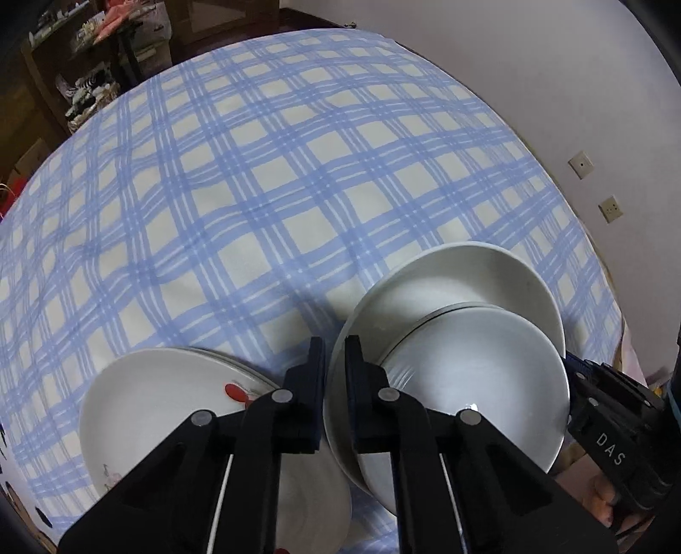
- How much farther off is the spot at pixel x=504, y=137 than the spot at pixel x=311, y=208?
- Along the optical axis, the spot at pixel x=504, y=137 is offset behind the spot at pixel x=311, y=208 by 8.3 cm.
- How far from the camera would you say the checked blue-and-white tablecloth at x=298, y=170 is?
- From the viewpoint of this photo, the checked blue-and-white tablecloth at x=298, y=170 is 19.1 cm away.
- What's the distance from my viewpoint to the spot at pixel x=229, y=151?
- Looking through the camera, the spot at pixel x=229, y=151 is about 19.1 cm away.
